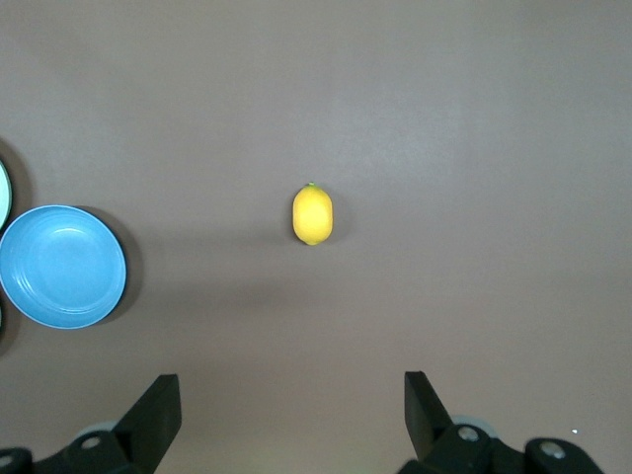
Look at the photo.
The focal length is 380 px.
The lemon has a width of 61 millimeters.
The maximum extent of the lemon is roughly 92 millimeters.
The camera sees the blue plate at a depth of 610 millimeters.
The photo places the lemon at a depth of 548 millimeters.
